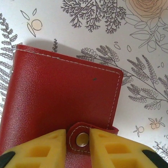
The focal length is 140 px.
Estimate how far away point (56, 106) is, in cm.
8.4
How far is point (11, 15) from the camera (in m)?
0.092
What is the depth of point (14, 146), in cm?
8.1
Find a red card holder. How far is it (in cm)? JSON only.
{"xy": [61, 89], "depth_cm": 8.4}
